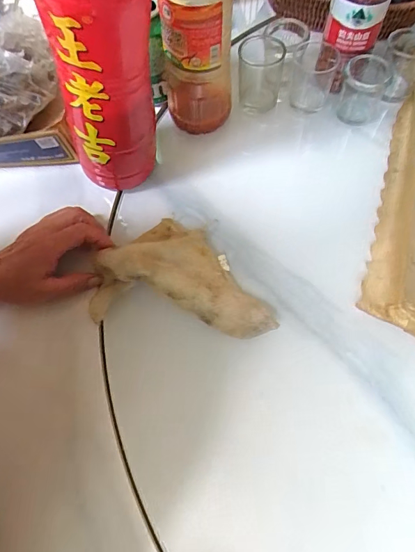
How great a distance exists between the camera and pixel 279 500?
33.6 cm

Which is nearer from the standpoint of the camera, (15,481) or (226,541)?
(226,541)

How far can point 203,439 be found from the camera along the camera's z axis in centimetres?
36.3

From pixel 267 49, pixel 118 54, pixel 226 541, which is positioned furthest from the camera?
pixel 267 49

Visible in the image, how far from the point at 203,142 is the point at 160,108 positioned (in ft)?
0.246

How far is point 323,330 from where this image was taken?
1.290ft

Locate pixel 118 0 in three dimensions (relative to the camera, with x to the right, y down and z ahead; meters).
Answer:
(-0.058, -0.181, 0.255)

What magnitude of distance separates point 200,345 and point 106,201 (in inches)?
9.26

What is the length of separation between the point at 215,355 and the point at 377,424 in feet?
0.525

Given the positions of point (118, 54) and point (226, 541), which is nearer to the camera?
point (118, 54)

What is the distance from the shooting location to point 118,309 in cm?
39.7

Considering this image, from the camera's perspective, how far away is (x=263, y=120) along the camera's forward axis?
525 mm

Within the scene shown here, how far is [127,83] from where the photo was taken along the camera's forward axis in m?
0.322

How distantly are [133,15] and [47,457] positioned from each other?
1.261ft

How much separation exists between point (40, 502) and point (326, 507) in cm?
25.7

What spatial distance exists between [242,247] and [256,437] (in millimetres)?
202

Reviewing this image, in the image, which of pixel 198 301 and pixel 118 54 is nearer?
pixel 118 54

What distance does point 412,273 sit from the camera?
37.9cm

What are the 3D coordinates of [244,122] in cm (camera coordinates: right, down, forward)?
(5.0, -20.6, 52.0)

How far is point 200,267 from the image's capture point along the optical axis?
1.298ft

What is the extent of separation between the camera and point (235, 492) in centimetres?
34.1

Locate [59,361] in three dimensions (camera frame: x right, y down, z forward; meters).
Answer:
(-0.153, 0.088, 0.403)

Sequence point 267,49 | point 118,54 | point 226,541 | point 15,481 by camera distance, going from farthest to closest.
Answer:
point 267,49 > point 15,481 > point 226,541 > point 118,54
